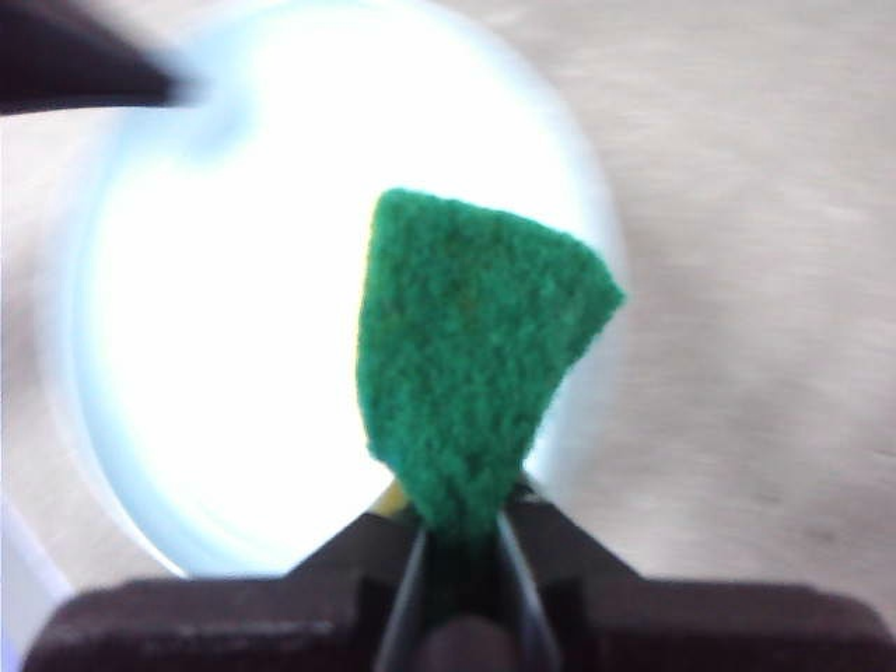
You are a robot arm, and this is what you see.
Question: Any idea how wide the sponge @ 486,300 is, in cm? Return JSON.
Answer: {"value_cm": 3.3}

